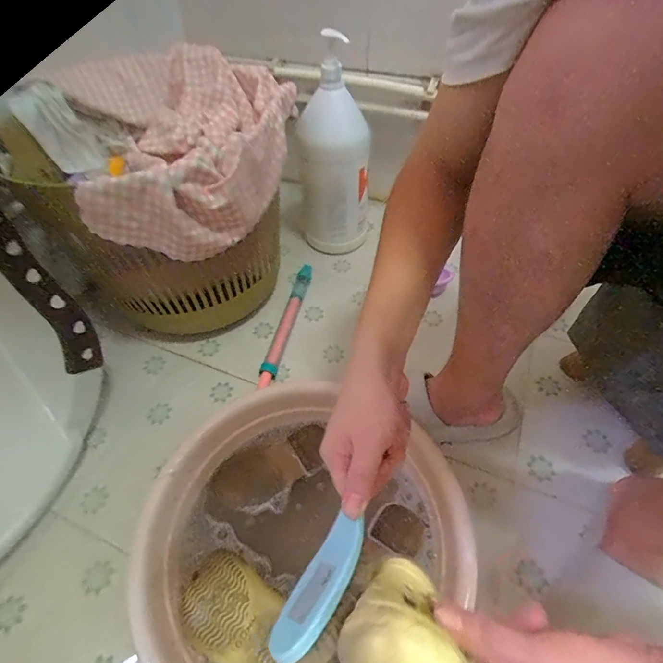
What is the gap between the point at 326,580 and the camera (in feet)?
0.89

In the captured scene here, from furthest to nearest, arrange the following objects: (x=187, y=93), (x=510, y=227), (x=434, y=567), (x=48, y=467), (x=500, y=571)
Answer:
1. (x=187, y=93)
2. (x=48, y=467)
3. (x=500, y=571)
4. (x=434, y=567)
5. (x=510, y=227)

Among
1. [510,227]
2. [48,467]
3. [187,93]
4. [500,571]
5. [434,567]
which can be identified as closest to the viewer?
[510,227]

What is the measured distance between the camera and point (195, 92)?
0.66 m

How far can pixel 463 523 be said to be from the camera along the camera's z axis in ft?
1.33

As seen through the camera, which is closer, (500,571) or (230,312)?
(500,571)

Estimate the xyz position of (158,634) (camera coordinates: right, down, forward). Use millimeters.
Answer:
(-160, 281, 359)

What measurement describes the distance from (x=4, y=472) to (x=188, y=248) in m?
0.41

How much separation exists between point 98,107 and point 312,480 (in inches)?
25.14

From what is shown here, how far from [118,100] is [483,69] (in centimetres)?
58.0

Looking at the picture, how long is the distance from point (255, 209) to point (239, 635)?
50.4 cm

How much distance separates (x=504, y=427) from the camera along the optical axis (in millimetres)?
621

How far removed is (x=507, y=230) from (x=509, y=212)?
0.60 inches

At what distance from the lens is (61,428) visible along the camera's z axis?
1.913 ft

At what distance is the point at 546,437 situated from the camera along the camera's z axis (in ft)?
2.01

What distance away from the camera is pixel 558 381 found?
2.168ft

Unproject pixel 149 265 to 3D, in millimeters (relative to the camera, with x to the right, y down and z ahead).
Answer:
(-268, -96, 568)

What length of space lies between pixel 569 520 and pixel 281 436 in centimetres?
41.0

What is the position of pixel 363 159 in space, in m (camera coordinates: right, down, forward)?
(0.062, -0.333, 0.750)

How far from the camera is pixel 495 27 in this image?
0.823ft

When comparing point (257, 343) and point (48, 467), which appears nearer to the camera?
point (48, 467)

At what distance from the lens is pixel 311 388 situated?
0.52 m

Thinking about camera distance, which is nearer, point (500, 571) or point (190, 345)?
point (500, 571)
